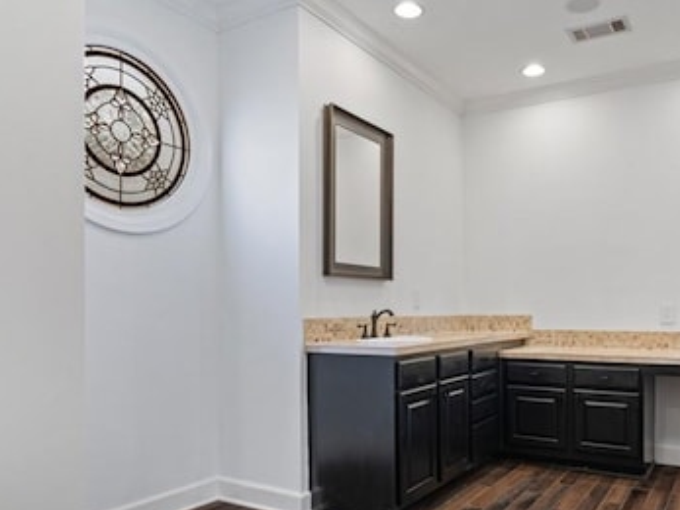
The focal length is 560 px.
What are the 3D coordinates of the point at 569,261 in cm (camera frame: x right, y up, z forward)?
(181, -5, 419)

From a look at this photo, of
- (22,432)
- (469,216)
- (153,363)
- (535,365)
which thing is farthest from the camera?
(469,216)

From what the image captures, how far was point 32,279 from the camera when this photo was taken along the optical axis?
5.19 feet

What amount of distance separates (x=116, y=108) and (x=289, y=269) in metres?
1.14

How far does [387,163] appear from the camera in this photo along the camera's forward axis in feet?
12.7

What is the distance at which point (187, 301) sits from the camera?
334 centimetres

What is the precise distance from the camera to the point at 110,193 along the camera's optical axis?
3036 mm

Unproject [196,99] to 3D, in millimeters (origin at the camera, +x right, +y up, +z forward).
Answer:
(-773, 868, 3492)

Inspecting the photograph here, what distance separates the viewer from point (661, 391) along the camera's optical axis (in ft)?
11.9

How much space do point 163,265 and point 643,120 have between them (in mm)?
3416

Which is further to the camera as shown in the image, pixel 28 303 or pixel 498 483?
pixel 498 483

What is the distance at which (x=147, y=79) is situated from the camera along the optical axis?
3.27 metres

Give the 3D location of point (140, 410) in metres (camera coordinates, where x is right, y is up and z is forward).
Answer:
(-1.00, -0.82, 3.06)

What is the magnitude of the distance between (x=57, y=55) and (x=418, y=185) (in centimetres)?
288

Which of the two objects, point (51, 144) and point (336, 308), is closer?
point (51, 144)

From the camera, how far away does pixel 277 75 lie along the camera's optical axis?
3.36 meters

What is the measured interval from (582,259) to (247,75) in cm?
268

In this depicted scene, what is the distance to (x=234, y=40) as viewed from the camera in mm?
3584

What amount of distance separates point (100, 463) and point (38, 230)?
1.70 meters

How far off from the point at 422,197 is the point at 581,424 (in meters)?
2.01

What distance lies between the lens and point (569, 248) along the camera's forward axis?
4198 millimetres

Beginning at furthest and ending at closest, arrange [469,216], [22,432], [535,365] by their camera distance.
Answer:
[469,216] → [535,365] → [22,432]
